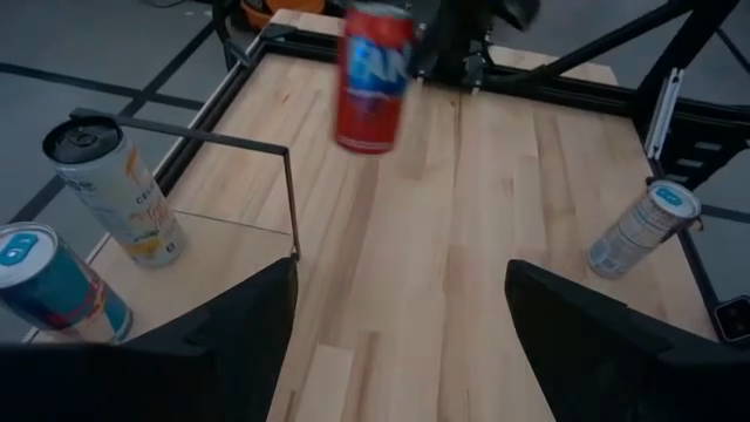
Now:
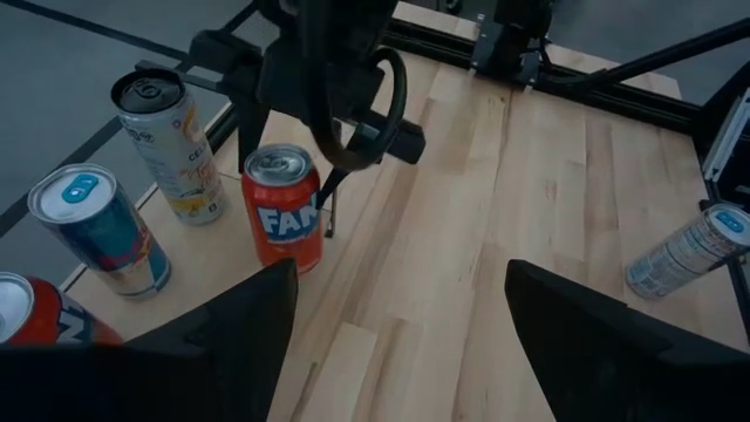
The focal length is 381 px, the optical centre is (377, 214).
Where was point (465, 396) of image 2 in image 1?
[448, 401]
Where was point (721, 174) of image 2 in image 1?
[661, 150]
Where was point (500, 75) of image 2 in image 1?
[448, 80]
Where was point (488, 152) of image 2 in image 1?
[443, 157]
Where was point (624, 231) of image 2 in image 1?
[580, 216]
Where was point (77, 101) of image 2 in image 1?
[24, 151]
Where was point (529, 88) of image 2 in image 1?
[476, 90]
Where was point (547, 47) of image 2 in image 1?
[490, 49]
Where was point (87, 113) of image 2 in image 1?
[36, 162]
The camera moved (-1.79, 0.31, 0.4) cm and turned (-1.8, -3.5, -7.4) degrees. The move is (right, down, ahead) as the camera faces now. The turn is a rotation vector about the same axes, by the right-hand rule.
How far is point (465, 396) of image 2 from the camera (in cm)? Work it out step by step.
Same point in image 1: (448, 401)
Lens distortion: small
Corrected for the turn = (448, 401) rotated by (1.8, 3.5, 7.4) degrees = (447, 397)
Disparity in x = 447 - 465 = -18 px
Pixels from centre = 447 - 377 = 70 px
Depth = (focal length × move right - pixels from centre × move ahead) / disparity = (381 × (-1.79) - 70 × 0.4) / (-18) = (-681.99 - 28) / (-18) = -709.99 / (-18) = 39.4 cm
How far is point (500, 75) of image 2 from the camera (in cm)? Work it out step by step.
Same point in image 1: (448, 80)
Lens distortion: small
Corrected for the turn = (448, 80) rotated by (1.8, 3.5, 7.4) degrees = (491, 76)
Disparity in x = 491 - 500 = -9 px, too small to triangulate
Estimated depth ≈ 69.7 cm
